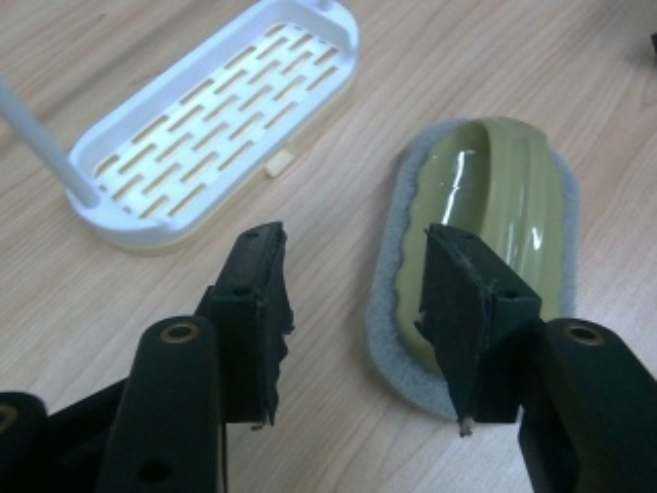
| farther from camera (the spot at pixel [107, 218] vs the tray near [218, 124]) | the tray near [218, 124] |
